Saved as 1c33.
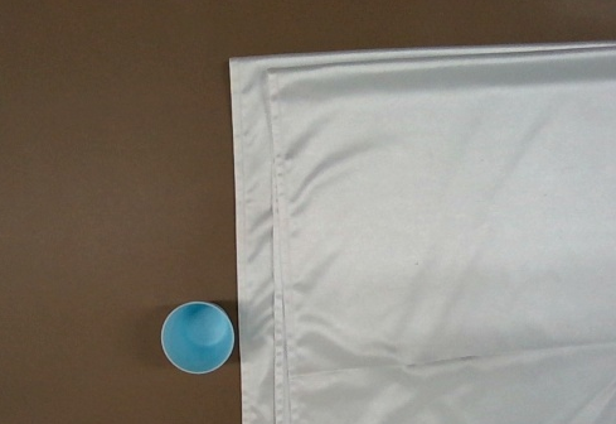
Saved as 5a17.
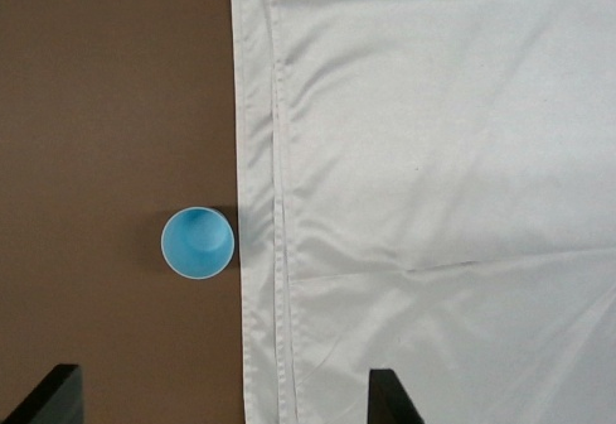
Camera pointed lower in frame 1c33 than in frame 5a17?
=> no
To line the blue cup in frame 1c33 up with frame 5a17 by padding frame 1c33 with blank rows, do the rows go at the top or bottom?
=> bottom
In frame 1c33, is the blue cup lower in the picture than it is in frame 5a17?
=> yes
